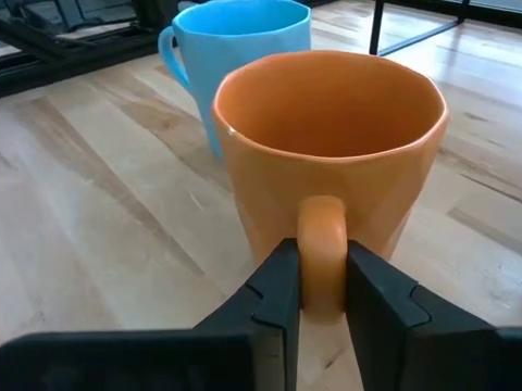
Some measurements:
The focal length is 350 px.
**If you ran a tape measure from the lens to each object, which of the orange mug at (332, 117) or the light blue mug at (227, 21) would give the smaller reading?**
the orange mug

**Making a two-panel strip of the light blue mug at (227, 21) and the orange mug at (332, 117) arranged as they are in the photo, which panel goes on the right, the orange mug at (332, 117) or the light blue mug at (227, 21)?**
the orange mug

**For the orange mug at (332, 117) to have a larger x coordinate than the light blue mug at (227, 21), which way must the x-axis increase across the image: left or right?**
right

